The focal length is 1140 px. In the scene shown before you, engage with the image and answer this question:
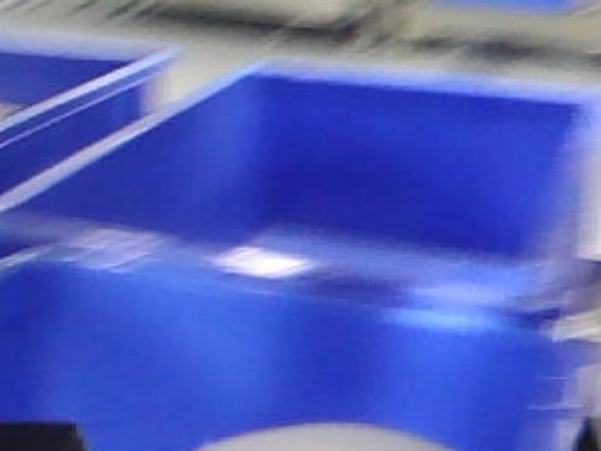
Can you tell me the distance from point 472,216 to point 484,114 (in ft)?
0.332

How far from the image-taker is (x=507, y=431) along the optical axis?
1.956 ft

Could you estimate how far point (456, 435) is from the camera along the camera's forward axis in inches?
23.76

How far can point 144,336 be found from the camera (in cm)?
64.8

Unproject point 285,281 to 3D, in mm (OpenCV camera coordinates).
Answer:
(-8, 30, 613)

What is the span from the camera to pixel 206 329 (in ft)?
2.083

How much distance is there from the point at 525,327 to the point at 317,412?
4.86 inches

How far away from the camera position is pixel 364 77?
107.7 cm

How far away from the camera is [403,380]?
1.997 feet

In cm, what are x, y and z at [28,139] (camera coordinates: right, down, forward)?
(-21.2, -6.7, 90.7)

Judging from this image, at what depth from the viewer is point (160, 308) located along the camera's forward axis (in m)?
0.640

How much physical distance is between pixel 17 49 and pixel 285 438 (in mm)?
1097

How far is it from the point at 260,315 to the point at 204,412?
71 mm

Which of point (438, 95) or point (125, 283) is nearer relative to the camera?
point (125, 283)

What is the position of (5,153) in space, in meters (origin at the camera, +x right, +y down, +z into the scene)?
(-0.223, -0.055, 0.880)

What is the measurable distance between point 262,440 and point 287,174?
1024 millimetres

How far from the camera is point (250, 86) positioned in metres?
1.099

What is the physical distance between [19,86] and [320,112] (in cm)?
30.3

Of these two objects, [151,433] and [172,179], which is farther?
[172,179]

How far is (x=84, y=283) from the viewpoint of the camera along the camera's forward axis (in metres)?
0.653
